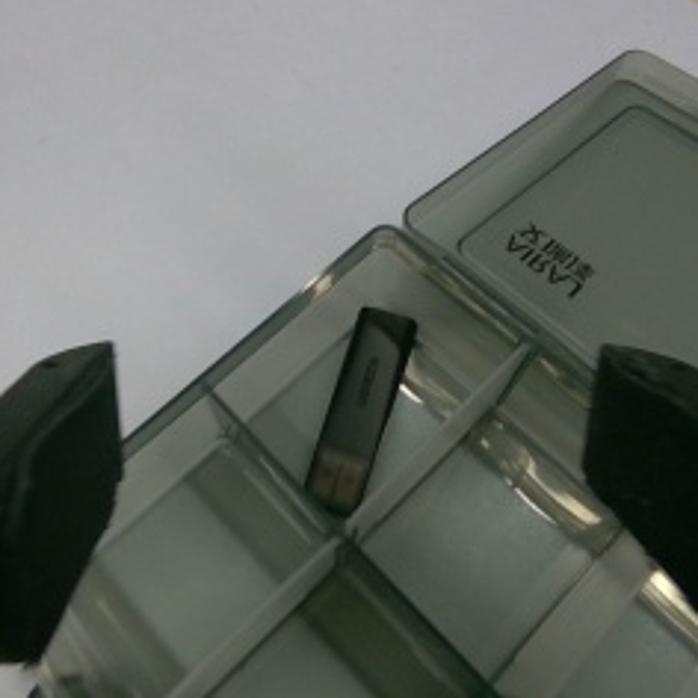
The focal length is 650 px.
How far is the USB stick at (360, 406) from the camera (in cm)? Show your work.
True size ≈ 6.1 cm
Edge pixels: (326, 511), (391, 311)
Size in the image = √((391 − 326)² + (511 − 311)²) = 210 px
Distance = focal length × true size / size in the image = 650 × 6.1 / 210 = 18.9 cm
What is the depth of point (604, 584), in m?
0.165
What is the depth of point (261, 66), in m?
0.256
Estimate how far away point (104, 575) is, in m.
0.173
